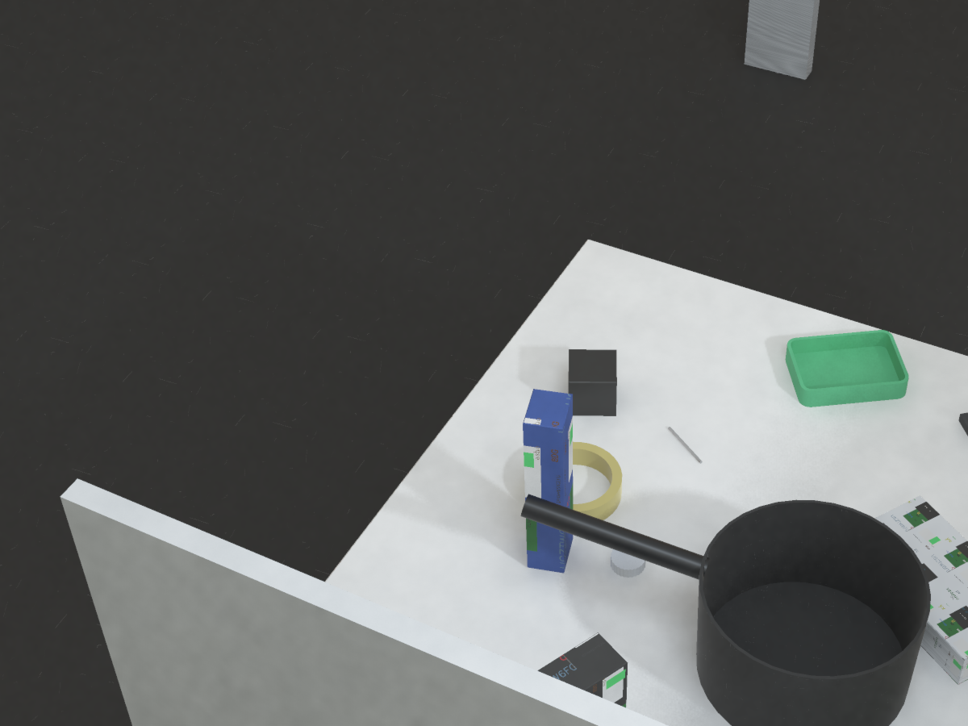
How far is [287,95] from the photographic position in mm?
3408

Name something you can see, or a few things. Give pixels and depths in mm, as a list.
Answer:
- box [548, 473]: 1546 mm
- pot [791, 610]: 1592 mm

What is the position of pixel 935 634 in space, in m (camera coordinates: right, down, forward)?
(0.410, 0.247, 1.530)

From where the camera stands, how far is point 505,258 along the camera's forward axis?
9.871 feet

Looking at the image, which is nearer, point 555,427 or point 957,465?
point 555,427

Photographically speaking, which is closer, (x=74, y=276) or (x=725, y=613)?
(x=725, y=613)

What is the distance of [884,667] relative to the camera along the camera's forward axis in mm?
1409

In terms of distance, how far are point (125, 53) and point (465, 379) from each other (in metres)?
1.249

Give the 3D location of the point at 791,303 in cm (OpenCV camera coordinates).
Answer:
(35.0, -6.7, 191.3)

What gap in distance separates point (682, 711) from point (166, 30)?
2.478 m

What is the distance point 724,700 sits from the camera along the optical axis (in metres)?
1.493

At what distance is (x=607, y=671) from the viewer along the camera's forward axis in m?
1.342

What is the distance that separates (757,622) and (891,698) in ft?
0.538

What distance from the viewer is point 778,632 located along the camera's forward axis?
61.99 inches

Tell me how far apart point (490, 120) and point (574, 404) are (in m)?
1.622

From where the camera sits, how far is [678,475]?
5.670ft

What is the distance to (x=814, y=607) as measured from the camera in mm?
1594

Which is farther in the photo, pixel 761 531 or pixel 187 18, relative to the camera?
pixel 187 18
